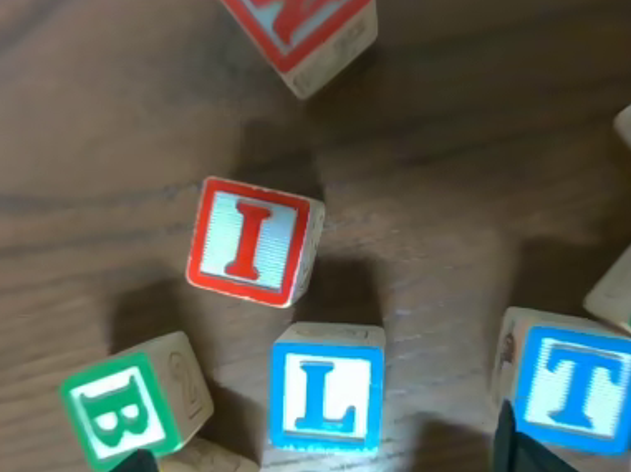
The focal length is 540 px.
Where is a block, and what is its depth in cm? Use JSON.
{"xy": [259, 227], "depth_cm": 14.1}
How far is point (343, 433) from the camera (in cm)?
14.6
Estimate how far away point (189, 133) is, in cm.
17.3
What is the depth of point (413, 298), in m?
0.17
